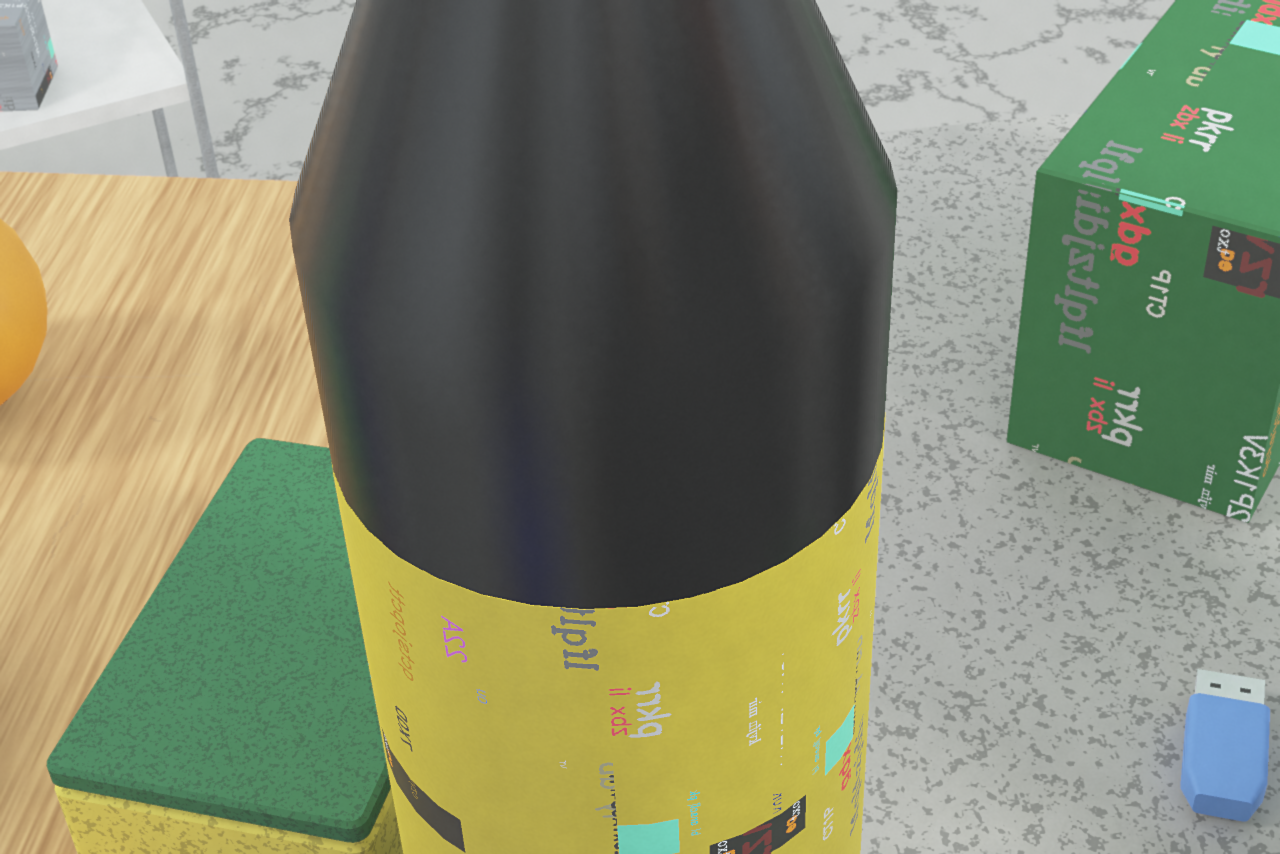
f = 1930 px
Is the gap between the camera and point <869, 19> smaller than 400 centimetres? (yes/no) yes
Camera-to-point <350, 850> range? I'd say 35.8 centimetres.
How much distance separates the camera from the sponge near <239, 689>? Close to 38.0 centimetres.
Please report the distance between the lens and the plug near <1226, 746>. Its depth is about 39.7 centimetres.
